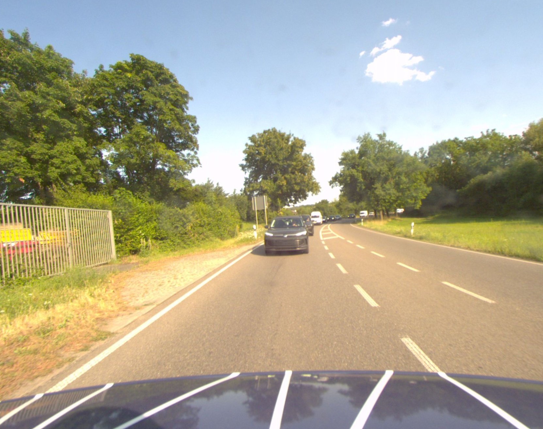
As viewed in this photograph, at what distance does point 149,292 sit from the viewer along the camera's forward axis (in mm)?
7409

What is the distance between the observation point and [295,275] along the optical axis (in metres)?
8.48

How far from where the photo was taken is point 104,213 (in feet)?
46.8

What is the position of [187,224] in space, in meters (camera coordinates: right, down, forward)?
(-5.08, 0.61, 18.67)

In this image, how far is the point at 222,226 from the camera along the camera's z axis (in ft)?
73.3

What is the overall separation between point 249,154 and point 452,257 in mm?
39044

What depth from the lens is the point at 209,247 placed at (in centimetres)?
1758

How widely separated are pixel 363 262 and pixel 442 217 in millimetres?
53443

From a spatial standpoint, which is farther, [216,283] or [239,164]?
[239,164]

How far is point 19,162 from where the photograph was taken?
21270 mm

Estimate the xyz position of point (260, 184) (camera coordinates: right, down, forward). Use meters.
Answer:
(-1.43, -4.07, 41.45)

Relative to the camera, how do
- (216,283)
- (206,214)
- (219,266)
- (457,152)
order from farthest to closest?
(457,152) → (206,214) → (219,266) → (216,283)

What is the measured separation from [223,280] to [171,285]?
1.35 metres

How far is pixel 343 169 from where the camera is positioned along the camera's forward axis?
48.6 m

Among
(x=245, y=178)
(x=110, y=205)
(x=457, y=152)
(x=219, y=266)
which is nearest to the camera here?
(x=219, y=266)

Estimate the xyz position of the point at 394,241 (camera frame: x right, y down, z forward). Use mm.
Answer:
(7640, 1632, 17884)

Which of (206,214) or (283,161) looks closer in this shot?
(206,214)

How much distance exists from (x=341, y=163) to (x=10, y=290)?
53.1 meters

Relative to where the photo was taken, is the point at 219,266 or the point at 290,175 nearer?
the point at 219,266

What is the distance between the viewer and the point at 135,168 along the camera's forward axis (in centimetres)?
2683

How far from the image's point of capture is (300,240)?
12350 mm

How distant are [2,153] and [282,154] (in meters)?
33.7

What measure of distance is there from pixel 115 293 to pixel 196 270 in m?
3.16
